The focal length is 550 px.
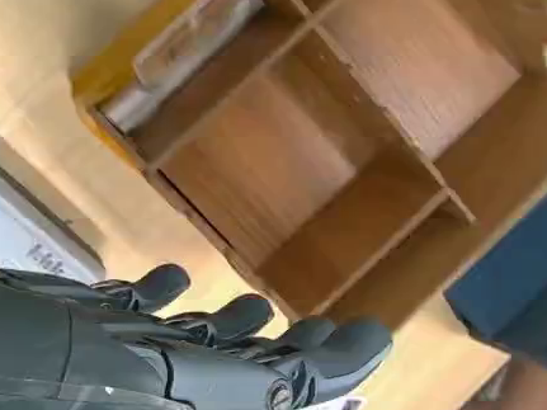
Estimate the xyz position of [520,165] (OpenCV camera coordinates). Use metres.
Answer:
(0.127, -0.021, 0.288)

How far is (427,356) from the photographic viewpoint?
1.722ft

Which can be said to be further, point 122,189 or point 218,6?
point 122,189

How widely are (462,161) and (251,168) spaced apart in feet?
0.389

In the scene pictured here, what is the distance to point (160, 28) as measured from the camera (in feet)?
0.824

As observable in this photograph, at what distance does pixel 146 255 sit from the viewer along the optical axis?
1.137 ft

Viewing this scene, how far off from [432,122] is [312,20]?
10.8cm

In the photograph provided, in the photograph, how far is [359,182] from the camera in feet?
1.003

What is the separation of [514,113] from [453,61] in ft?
0.148

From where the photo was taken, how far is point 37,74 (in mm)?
273

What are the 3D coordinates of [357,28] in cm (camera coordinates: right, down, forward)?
(4.5, -9.5, 29.4)

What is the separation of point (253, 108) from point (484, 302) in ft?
0.974

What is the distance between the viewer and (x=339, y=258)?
278 mm

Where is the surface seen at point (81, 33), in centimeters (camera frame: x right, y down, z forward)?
(-9.9, -8.8, 27.4)

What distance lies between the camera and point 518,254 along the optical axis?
1.552 ft

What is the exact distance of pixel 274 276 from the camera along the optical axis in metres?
0.293

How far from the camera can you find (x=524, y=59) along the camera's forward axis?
316 mm

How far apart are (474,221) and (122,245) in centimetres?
20.2

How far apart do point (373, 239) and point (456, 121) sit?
3.89 inches
